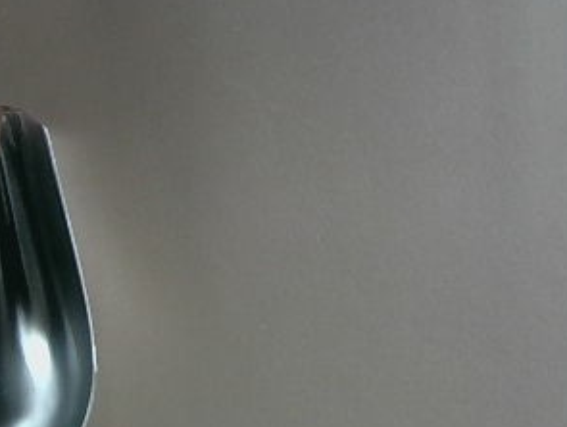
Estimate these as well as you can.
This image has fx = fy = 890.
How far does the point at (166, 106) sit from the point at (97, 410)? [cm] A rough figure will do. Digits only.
12
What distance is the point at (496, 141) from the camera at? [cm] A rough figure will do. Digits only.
36
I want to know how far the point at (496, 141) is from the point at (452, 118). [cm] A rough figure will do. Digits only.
2
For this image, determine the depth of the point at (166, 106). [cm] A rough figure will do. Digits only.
34
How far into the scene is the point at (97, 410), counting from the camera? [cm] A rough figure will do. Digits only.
34
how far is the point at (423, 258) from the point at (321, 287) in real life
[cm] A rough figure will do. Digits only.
4
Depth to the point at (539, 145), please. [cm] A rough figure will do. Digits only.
36
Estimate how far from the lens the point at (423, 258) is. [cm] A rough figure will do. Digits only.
35
